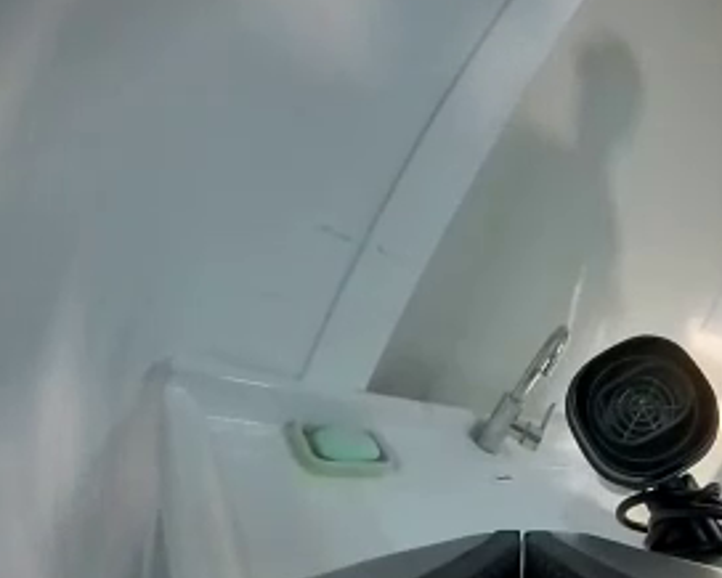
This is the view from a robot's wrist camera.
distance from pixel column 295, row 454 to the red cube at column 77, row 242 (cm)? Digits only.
No red cube visible

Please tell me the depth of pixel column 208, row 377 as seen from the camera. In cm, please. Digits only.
45.8

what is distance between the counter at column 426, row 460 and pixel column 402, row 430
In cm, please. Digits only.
5.8

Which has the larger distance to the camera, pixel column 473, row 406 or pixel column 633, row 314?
pixel column 633, row 314

